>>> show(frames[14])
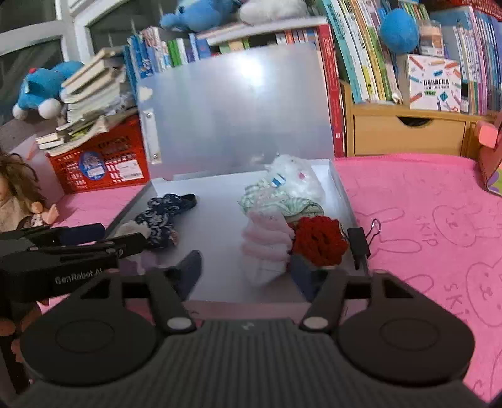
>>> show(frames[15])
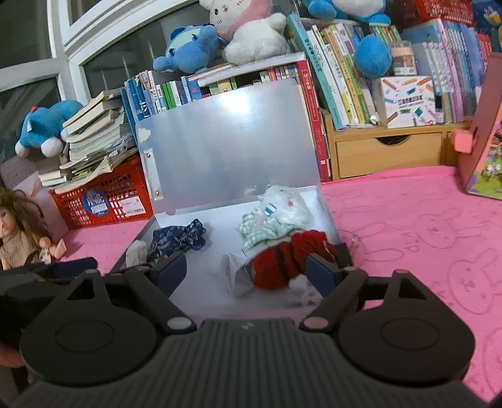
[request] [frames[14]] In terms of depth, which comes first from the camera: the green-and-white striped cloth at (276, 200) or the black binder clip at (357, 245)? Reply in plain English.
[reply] Weighing the green-and-white striped cloth at (276, 200) against the black binder clip at (357, 245) for camera distance, the nearer is the black binder clip.
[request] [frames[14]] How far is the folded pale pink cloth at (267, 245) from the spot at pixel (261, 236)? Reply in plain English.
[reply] As the crow flies, the folded pale pink cloth at (267, 245) to the spot at pixel (261, 236) is 7 millimetres.
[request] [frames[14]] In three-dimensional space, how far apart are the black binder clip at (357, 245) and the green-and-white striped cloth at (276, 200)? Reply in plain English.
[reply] The vector from the black binder clip at (357, 245) to the green-and-white striped cloth at (276, 200) has a length of 95 millimetres.
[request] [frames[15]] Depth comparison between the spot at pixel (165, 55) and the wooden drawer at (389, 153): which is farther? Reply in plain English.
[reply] Of the spot at pixel (165, 55) and the wooden drawer at (389, 153), the one farther from the camera is the spot at pixel (165, 55).
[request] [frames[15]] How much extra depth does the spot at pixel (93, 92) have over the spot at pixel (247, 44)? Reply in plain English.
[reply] The depth offset of the spot at pixel (93, 92) relative to the spot at pixel (247, 44) is 264 millimetres.
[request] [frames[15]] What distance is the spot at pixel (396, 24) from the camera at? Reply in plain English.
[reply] From where the picture was taken, the spot at pixel (396, 24) is about 371 millimetres away.
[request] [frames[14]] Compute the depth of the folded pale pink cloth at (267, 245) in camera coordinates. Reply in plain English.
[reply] The folded pale pink cloth at (267, 245) has a depth from the camera of 162 millimetres.
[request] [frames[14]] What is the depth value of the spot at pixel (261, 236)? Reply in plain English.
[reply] The camera sees the spot at pixel (261, 236) at a depth of 163 millimetres.
